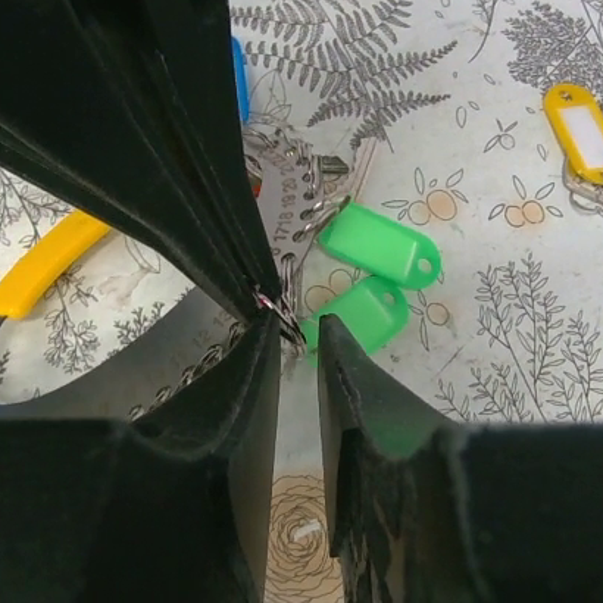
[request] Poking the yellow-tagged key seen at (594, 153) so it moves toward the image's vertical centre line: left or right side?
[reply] right
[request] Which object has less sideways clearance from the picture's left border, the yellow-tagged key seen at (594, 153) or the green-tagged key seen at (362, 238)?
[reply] the green-tagged key
